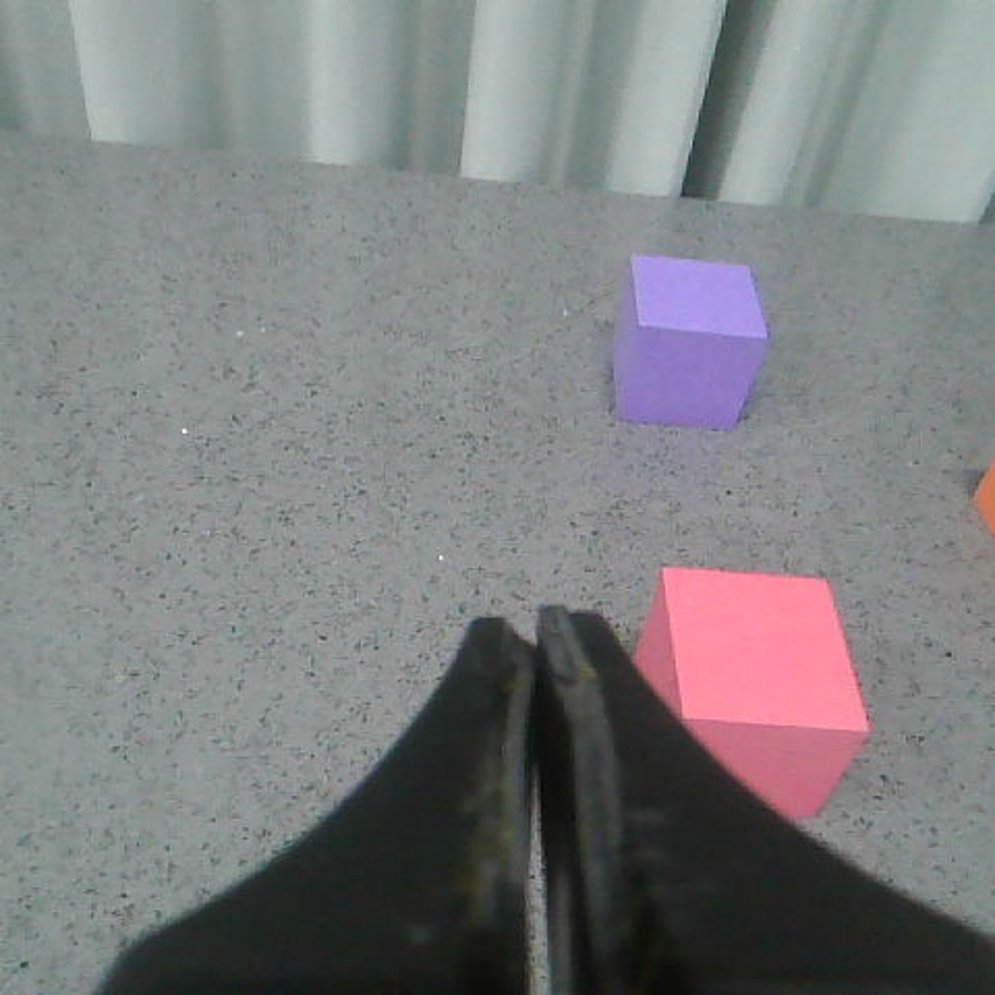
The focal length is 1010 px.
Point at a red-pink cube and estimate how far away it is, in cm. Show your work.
Position in the image: (745, 654)
Endpoints: (669, 569), (854, 754)
Span in the image = √((854 − 669)² + (754 − 569)²) = 262 px
Physical span ≈ 8.3 cm
Depth = focal length × physical span / span in the image = 1010 × 8.3 / 262 = 32.0 cm
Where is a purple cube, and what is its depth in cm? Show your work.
Position in the image: (689, 336)
Endpoints: (683, 423), (698, 262)
Span in the image = √((698 − 683)² + (423 − 262)²) = 162 px
Physical span ≈ 7.9 cm
Depth = focal length × physical span / span in the image = 1010 × 7.9 / 162 = 49.3 cm
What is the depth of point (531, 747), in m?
0.10
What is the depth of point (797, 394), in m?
0.53
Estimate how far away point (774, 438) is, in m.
0.50
